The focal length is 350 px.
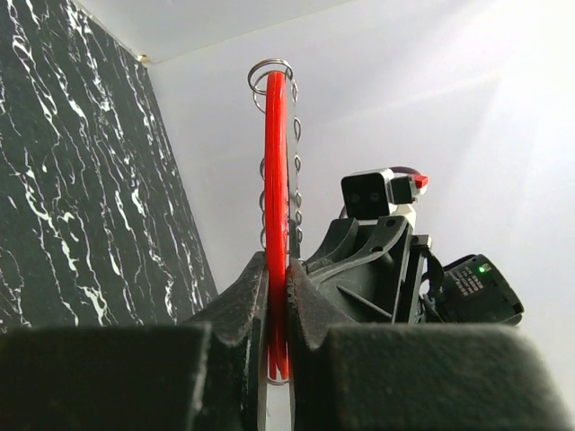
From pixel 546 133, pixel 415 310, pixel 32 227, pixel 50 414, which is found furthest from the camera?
pixel 546 133

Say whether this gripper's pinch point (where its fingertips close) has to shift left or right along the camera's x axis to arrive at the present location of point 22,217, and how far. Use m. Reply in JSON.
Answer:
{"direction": "left", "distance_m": 0.203}

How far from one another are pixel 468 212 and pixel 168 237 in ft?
1.999

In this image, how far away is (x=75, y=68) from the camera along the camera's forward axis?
0.430m

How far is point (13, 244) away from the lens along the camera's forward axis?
0.260m

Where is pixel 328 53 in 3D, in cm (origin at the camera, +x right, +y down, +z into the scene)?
(10.3, -35.7, 76.0)

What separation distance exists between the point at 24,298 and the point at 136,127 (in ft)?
1.259

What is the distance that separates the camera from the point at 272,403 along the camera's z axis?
0.790 meters

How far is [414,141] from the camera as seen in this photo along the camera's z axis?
0.750m

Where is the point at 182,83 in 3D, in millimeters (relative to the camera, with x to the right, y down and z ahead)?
(-217, -298, 774)

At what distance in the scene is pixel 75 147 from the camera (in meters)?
0.381

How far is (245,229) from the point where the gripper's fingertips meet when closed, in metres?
0.631

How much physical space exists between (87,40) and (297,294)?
1.807 feet

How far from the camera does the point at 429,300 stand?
11.75 inches

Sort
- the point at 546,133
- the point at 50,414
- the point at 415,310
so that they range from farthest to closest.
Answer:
1. the point at 546,133
2. the point at 415,310
3. the point at 50,414

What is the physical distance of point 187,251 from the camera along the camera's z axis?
0.627 meters

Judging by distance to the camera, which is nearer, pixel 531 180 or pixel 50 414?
pixel 50 414

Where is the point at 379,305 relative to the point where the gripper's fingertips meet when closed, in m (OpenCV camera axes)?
(0.067, 0.039, 0.084)

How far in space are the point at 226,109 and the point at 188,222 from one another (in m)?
0.267

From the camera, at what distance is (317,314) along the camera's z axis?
82 mm

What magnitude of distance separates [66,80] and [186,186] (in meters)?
0.359

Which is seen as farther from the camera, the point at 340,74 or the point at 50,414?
the point at 340,74

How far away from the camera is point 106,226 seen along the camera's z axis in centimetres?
39.2

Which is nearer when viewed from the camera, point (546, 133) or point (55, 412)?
point (55, 412)

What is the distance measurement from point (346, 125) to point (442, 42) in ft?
0.875

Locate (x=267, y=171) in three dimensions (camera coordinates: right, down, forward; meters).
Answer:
(-0.005, -0.016, 0.121)

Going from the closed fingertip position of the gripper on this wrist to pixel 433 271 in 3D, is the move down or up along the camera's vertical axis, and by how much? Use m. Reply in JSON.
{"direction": "down", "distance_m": 0.026}
